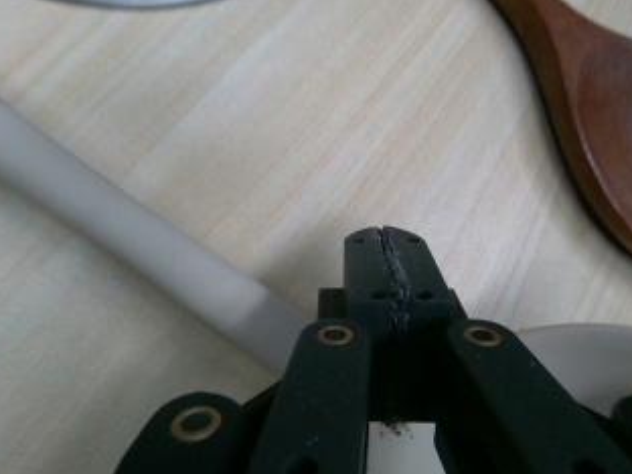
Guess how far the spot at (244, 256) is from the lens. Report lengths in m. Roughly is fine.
0.12 m
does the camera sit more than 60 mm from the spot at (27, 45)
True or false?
true
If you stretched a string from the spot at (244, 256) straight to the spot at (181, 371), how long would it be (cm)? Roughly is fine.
3 cm
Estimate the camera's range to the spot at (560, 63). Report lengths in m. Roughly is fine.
0.14 m
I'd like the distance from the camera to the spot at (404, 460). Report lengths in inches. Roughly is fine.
4 in
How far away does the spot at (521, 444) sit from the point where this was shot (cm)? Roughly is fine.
5 cm
